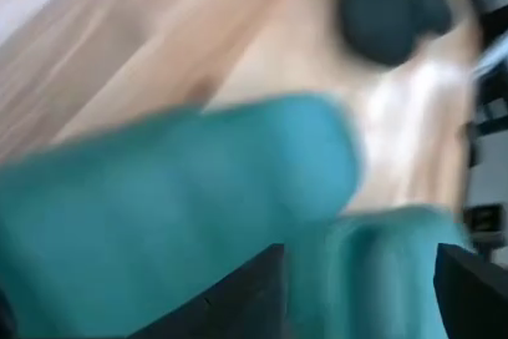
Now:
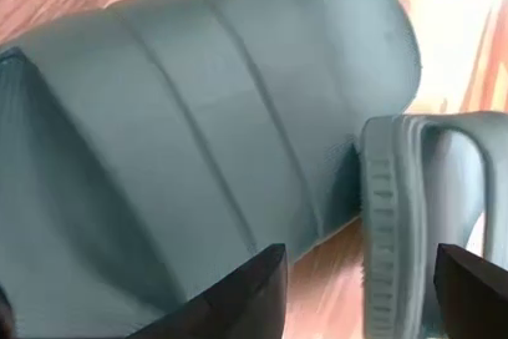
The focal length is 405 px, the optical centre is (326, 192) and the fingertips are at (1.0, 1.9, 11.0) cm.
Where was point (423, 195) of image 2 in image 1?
[351, 297]
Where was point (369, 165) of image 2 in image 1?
[300, 271]
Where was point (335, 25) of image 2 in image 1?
[277, 134]
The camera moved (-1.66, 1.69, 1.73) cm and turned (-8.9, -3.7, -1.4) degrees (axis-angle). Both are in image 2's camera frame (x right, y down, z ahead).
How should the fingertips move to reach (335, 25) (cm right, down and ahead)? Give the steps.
In image 1: (277, 134)
Lens distortion: small
Corrected for the turn = (277, 134) rotated by (8.9, 3.7, 1.4) degrees = (304, 67)
Shift in y = 67 - 25 = 42 px
Pixels from centre = 67 - 192 = -125 px
Depth = (focal length * move down - pixels from centre * move ahead) / shift = (405 * 1.69 - (-125) * 1.73) / 42 = (684.45 - (-216.25)) / 42 = 900.7 / 42 = 21.4 cm
Right of the camera = (x - centre x) * depth / focal length = (335 - 326) * 21.4 / 405 = 0.5 cm
Down from the camera = (y - centre y) * depth / focal length = (25 - 192) * 21.4 / 405 = -8.8 cm
From the fingertips = (right, down, depth) - fingertips = (0.5, -8.8, 21.4) - (1.0, 1.9, 11.0) = (-0.5, -10.7, 10.4) cm
Between the fingers? no
